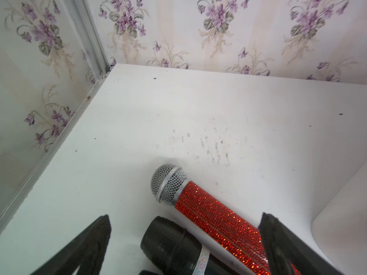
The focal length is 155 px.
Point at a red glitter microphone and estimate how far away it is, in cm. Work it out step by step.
Pixel: (219, 221)
Edges: (205, 231), (225, 206)
Apparent size = sqrt((225 - 205)^2 + (231 - 206)^2) = 32 px
True size: about 3.7 cm
Depth = focal length * true size / apparent size = 155 * 3.7 / 32 = 17.9 cm
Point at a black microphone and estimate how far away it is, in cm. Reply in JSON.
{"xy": [171, 242], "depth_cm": 16.0}
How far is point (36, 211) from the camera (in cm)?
21.1
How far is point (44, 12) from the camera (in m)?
0.303
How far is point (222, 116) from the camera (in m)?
0.327
